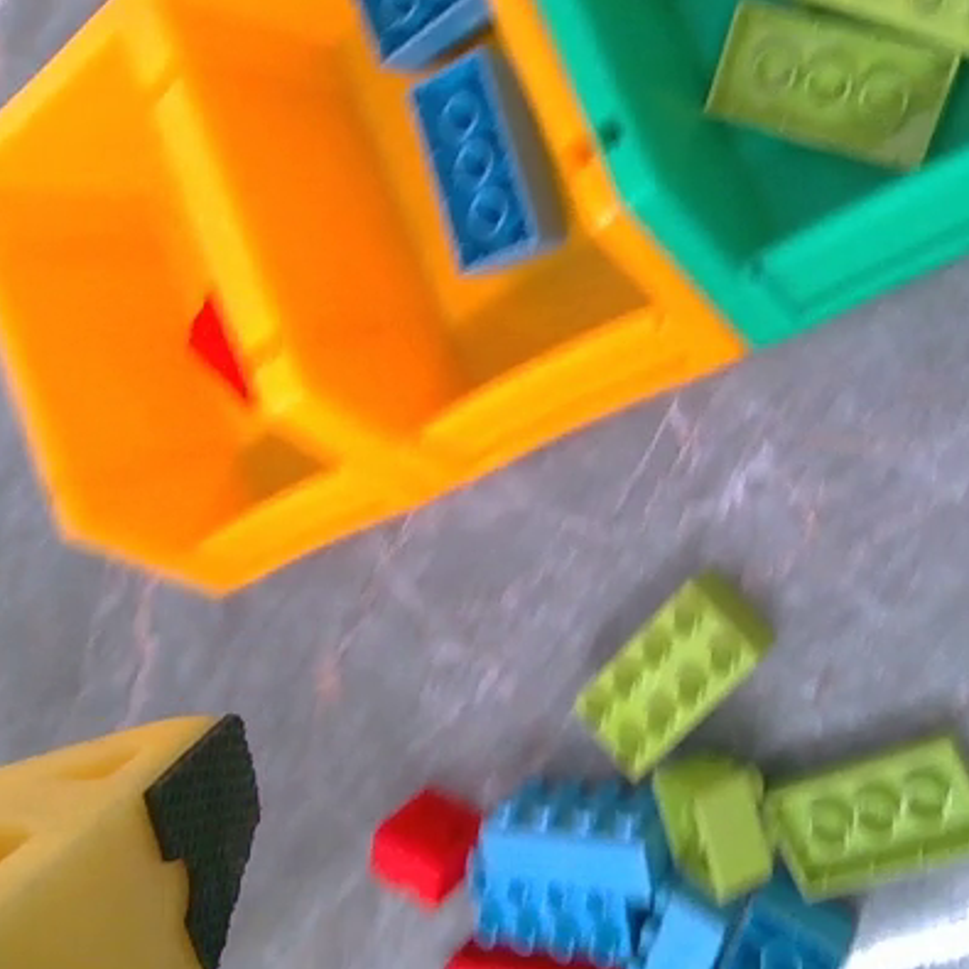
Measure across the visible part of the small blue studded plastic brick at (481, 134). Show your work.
Actual size: about 6.7 cm
Opposite edges: (461, 57), (516, 261)
Size in the image = sqrt((516 - 461)^2 + (261 - 57)^2) = 211 px
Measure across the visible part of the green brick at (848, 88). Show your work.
Actual size: about 6.3 cm
Opposite edges: (725, 51), (941, 117)
Size in the image = sqrt((941 - 725)^2 + (117 - 51)^2) = 226 px
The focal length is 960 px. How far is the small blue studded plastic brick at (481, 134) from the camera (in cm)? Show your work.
Depth = focal length * actual size / size in the image = 960 * 6.7 / 211 = 30.5 cm
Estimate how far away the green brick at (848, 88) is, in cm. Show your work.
Depth = focal length * actual size / size in the image = 960 * 6.3 / 226 = 26.8 cm
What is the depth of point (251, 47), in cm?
30.7
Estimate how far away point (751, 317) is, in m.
0.25
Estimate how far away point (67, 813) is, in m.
0.07
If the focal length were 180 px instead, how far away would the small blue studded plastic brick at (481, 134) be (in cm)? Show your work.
Depth = focal length * actual size / size in the image = 180 * 6.7 / 211 = 5.7 cm
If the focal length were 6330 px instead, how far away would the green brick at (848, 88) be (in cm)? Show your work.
Depth = focal length * actual size / size in the image = 6330 * 6.3 / 226 = 176.5 cm
